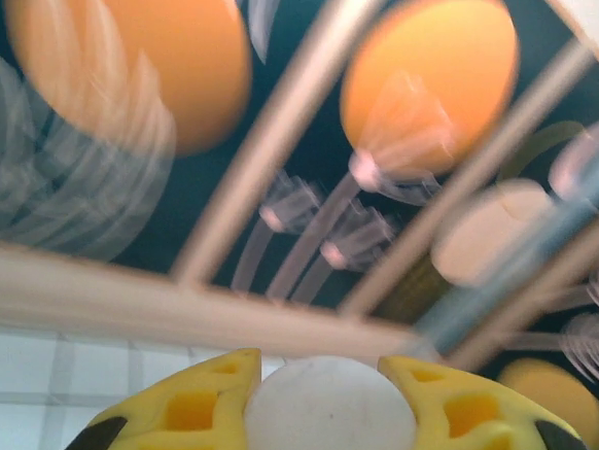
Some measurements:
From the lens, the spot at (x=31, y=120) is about 444 mm away.
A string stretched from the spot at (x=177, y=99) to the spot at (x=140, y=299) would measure 336 mm.
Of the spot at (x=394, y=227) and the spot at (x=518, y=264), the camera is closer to the spot at (x=394, y=227).
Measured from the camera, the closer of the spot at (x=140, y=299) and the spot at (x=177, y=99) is the spot at (x=177, y=99).
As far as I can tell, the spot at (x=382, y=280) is 790 mm from the camera.
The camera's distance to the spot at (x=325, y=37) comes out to 474 mm.
